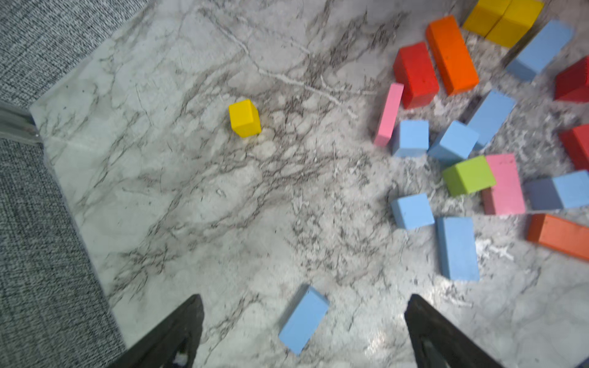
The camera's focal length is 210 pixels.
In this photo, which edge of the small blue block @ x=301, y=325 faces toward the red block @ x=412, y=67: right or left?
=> Right
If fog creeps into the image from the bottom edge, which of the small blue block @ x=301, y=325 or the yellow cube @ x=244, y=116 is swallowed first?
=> The small blue block
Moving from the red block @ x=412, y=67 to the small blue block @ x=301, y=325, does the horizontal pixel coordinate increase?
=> No
